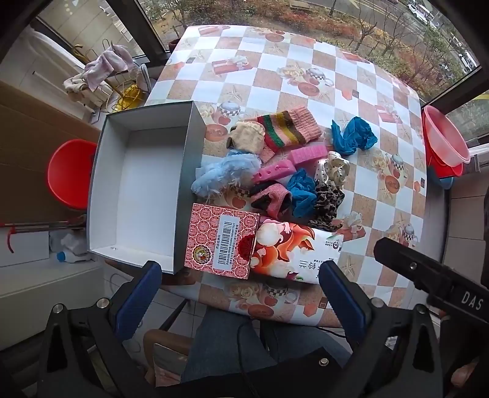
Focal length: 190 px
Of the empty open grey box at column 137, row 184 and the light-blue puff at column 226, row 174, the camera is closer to the light-blue puff.
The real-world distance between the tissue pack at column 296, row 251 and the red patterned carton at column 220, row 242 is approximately 14 cm.
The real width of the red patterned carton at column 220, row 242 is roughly 8 cm.
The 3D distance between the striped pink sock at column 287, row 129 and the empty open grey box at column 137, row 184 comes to 34 cm.
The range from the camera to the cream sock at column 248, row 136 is 31 cm.
